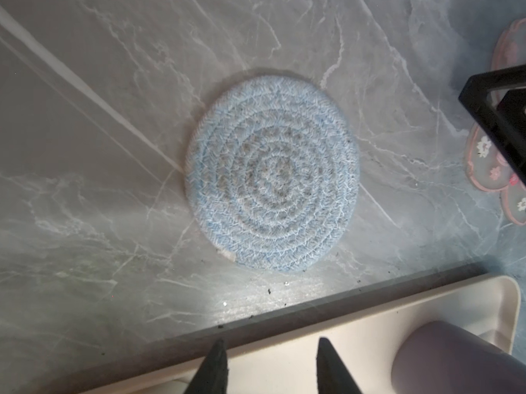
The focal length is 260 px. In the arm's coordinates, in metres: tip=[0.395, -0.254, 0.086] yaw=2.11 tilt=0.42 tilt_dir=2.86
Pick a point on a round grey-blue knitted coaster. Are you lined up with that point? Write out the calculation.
Round grey-blue knitted coaster: at (272, 158)
Where the gripper would land: (234, 273)
Error right in the image ≈ 0.022 m
Error up in the image ≈ 0.064 m
Image right, in the arm's axes = (cos(yaw), sin(yaw)) = (cos(2.11), sin(2.11)) = (-0.513, 0.858)
Image up, in the arm's axes = (-sin(yaw), cos(yaw)) = (-0.858, -0.513)
Move = error right × image right + error up × image up = 0.022 × (-0.513, 0.858) + 0.064 × (-0.858, -0.513) = (-0.066, -0.014) m
Goal = tip + move = (0.395, -0.254) + (-0.066, -0.014) = (0.329, -0.268) m
Length of the move = √((-0.066)² + (-0.014)²) = 0.067 m
Lined up (within 0.02 m)? 0.067 ≥ 0.02, so no
